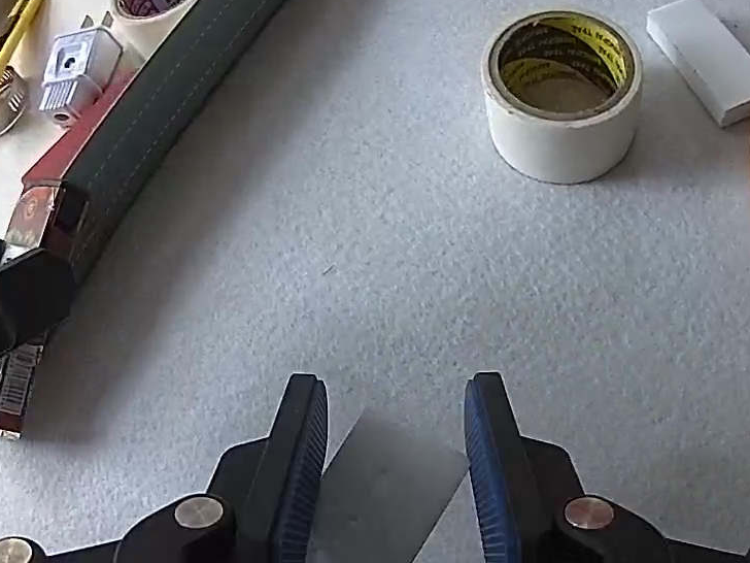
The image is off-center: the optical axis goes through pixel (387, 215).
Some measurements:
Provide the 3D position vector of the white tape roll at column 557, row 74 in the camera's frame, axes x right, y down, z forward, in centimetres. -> (5.5, -5.2, 20.6)
